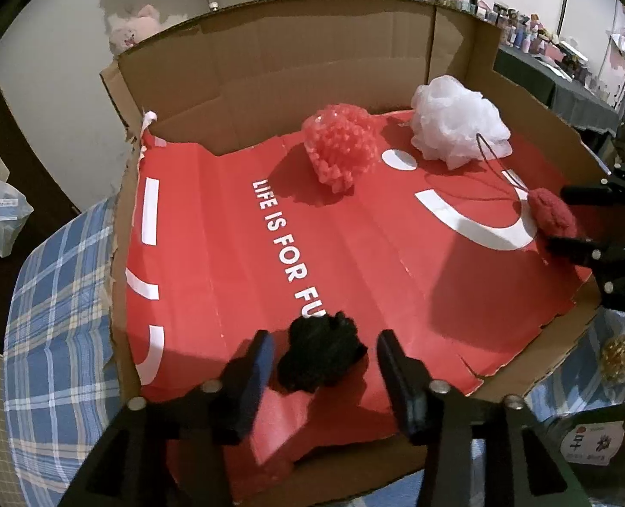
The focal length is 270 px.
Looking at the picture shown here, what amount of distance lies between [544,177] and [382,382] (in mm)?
257

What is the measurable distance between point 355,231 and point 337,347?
86 millimetres

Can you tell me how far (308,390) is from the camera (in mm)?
119

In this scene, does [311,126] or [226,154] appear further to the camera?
[226,154]

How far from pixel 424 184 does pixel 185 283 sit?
18.7 cm

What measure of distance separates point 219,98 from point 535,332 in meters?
0.294

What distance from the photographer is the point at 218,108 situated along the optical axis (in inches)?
7.60

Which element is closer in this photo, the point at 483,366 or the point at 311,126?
the point at 483,366

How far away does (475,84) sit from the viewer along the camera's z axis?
0.743 ft

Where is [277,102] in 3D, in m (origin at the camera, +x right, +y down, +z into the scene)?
(-0.033, -0.137, 0.211)

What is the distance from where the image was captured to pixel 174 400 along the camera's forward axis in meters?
0.068

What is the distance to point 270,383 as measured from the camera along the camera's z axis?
0.408ft

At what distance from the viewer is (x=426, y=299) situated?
0.145 metres

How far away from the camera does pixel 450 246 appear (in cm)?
16.3

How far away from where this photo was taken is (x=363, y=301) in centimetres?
14.9

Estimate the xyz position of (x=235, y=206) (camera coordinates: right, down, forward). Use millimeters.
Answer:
(-58, -36, 194)

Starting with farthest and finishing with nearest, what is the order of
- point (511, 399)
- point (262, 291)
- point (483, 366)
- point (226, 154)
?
point (226, 154) → point (262, 291) → point (483, 366) → point (511, 399)

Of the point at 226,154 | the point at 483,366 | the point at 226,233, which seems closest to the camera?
the point at 483,366

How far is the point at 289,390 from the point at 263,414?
0.019 meters

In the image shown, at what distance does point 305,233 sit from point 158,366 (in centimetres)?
12.1

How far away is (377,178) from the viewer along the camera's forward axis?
201mm

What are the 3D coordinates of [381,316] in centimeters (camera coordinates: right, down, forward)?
(3.9, 3.6, 14.3)

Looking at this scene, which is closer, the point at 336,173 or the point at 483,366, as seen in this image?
the point at 483,366
